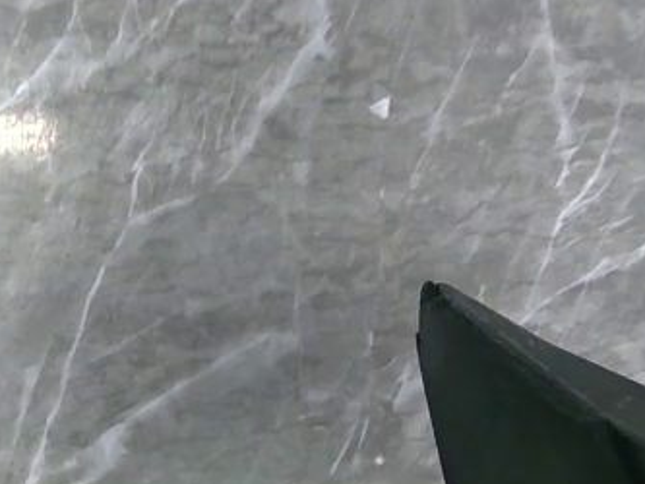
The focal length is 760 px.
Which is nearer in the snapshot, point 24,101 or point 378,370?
point 24,101

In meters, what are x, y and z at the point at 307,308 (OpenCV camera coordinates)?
(-0.007, 0.029, 0.338)

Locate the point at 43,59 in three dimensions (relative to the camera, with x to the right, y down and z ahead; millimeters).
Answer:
(-113, -74, 294)

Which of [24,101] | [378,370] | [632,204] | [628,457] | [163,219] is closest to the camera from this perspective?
[628,457]

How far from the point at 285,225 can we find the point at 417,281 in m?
0.068

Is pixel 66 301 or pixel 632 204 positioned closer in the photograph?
pixel 66 301

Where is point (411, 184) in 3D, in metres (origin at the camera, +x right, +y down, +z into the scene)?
(0.039, -0.026, 0.350)

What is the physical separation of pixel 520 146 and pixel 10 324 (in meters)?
0.242

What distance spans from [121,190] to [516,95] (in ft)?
0.616

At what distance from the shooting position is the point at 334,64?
0.334 metres

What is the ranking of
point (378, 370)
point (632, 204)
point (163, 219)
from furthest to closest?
point (632, 204) → point (378, 370) → point (163, 219)

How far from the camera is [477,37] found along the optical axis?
0.355 meters

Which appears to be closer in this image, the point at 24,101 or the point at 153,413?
the point at 24,101

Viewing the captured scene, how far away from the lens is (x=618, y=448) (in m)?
0.081

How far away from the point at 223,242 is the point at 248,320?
0.036 m

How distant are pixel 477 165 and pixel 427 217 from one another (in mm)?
35

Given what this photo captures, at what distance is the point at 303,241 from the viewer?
1.099ft

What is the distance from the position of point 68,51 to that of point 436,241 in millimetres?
183

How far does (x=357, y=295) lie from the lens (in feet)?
1.132

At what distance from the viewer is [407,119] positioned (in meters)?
0.347

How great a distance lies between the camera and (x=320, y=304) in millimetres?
340

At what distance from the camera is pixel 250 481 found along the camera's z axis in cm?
33.5

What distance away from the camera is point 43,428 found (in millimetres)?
305
